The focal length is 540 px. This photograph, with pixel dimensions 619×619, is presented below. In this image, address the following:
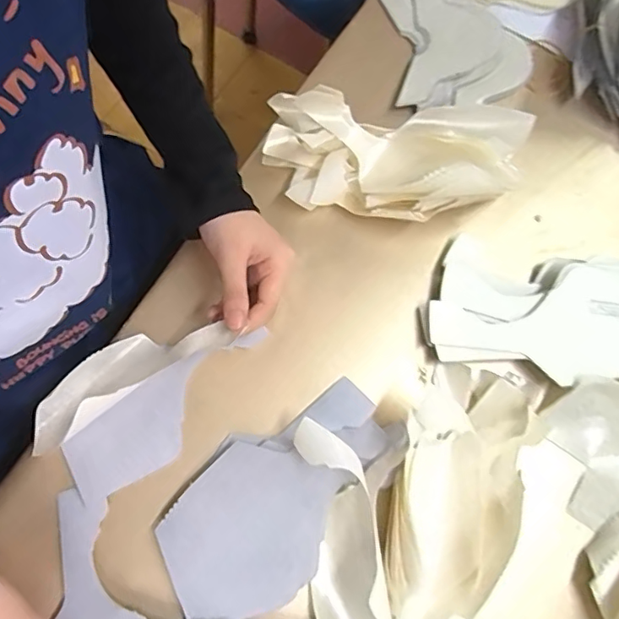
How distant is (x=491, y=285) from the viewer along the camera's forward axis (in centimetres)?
45.8

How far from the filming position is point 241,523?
389mm

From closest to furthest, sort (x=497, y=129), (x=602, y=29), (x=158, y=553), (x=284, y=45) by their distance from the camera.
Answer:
1. (x=158, y=553)
2. (x=497, y=129)
3. (x=602, y=29)
4. (x=284, y=45)

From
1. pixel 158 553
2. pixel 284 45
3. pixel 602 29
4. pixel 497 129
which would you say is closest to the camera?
pixel 158 553

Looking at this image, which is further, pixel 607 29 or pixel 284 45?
pixel 284 45

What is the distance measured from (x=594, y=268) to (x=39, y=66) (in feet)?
1.36

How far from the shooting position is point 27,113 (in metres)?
0.23

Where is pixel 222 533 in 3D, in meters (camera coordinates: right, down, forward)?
(-0.063, 0.158, 0.386)

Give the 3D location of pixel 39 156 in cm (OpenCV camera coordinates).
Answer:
(-13.2, -7.4, 24.4)

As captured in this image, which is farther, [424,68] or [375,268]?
[424,68]

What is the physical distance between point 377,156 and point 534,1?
247mm

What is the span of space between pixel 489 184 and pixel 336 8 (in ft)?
1.47

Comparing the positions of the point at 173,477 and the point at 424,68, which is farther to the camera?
the point at 424,68

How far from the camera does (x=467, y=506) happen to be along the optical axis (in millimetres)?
410

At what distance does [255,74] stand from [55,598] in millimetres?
1167

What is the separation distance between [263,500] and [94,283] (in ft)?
0.64

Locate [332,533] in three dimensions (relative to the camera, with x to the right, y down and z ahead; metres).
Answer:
(0.014, 0.160, 0.401)

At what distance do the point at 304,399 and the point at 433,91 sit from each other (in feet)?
1.00

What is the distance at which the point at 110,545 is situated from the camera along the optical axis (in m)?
0.38

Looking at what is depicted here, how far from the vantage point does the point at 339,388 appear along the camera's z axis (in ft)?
1.42

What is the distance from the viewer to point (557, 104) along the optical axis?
51.4 cm

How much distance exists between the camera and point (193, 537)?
38.4cm

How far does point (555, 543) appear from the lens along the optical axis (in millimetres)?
425
